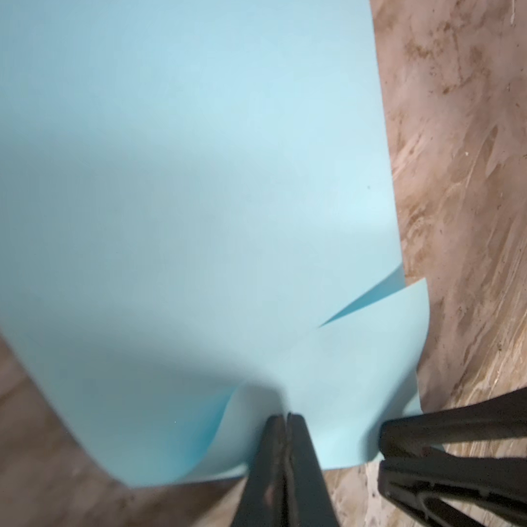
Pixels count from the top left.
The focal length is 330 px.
Input: Does aligning the hand with the light blue paper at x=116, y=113 involve moving right? Reply YES or NO.
Output: NO
Input: Vertical offset of the light blue paper w.r.t. gripper axis, tool frame. Answer in centimeters. Roughly is fine. Count up as positive.
Output: 8
